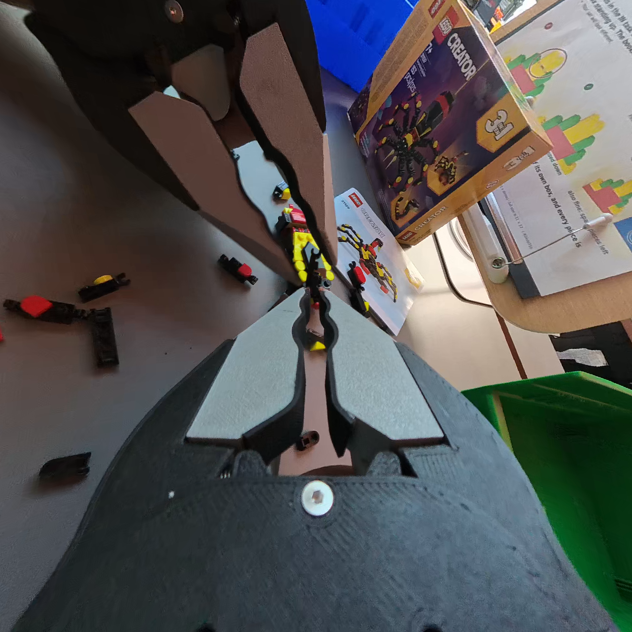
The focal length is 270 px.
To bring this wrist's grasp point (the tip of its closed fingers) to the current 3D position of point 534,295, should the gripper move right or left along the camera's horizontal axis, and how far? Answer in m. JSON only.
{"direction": "right", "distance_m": 0.208}

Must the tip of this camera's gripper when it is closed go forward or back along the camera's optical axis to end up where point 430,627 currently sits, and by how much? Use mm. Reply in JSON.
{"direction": "back", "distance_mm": 116}

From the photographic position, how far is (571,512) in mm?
301

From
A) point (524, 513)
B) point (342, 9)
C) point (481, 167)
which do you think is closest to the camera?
point (524, 513)

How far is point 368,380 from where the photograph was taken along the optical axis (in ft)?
0.263

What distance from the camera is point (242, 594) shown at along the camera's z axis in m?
0.039

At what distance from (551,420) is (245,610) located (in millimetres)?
440

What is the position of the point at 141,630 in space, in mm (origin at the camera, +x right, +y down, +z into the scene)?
(-24, 43, 36)

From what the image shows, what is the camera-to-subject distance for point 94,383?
0.122m

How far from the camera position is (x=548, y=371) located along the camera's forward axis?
41.5 centimetres

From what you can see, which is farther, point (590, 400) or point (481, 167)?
point (590, 400)

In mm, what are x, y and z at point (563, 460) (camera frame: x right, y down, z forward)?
(312, 182, 334)

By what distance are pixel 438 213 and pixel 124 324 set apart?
0.277 m

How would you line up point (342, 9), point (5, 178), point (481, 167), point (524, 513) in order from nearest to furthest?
point (524, 513) → point (5, 178) → point (481, 167) → point (342, 9)

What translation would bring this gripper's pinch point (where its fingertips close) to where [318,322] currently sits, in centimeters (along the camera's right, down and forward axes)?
(0.3, 1.9, 5.1)

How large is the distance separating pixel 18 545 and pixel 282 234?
0.202 meters

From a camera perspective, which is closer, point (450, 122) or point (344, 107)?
point (450, 122)

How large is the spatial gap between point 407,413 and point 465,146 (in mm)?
254

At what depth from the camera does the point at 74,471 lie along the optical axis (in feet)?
0.350

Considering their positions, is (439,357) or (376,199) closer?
(439,357)

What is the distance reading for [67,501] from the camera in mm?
105

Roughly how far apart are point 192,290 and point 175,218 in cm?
5.1

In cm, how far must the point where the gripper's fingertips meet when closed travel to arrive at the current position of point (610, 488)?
45.4

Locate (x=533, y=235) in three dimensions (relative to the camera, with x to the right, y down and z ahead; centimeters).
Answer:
(21.3, -7.8, 26.0)

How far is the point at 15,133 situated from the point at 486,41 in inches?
13.70

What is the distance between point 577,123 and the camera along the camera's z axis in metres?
0.254

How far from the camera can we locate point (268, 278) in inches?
7.62
